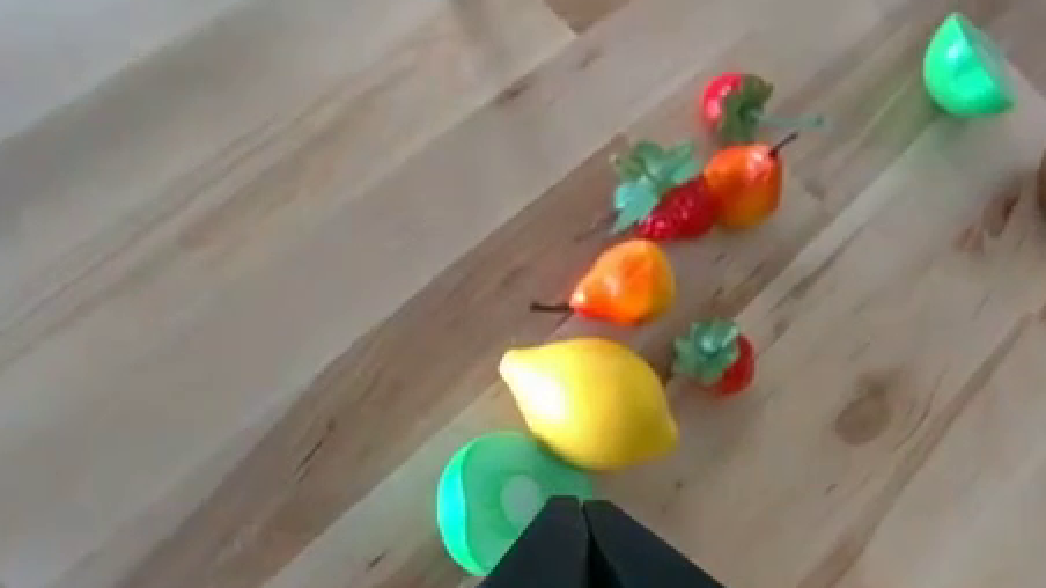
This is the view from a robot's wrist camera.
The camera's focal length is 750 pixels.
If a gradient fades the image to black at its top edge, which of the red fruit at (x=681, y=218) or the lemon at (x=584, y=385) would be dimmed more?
the red fruit
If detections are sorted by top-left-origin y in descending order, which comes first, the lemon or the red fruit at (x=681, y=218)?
the lemon
